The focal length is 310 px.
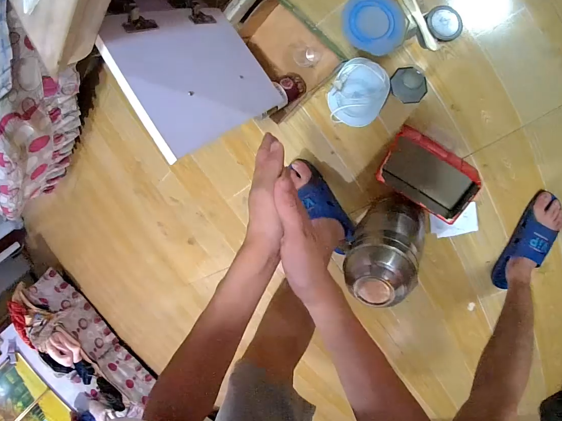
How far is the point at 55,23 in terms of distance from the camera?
0.235 metres

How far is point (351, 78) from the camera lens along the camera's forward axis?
577 mm

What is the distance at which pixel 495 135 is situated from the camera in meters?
0.502

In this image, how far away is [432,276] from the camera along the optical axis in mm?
758

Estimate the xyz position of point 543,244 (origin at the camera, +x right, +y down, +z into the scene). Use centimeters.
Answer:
(57.0, 7.6, 49.7)

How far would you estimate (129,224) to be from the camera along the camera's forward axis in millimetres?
1496

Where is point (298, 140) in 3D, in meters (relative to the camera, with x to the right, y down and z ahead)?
(0.042, -0.169, 0.738)

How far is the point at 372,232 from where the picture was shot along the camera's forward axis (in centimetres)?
60.5

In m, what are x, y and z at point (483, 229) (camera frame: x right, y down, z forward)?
(0.476, 0.046, 0.626)

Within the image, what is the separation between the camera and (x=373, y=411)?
28.3cm

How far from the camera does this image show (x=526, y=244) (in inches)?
20.82

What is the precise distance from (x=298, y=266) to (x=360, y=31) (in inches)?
11.35

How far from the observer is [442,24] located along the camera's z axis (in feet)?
1.442
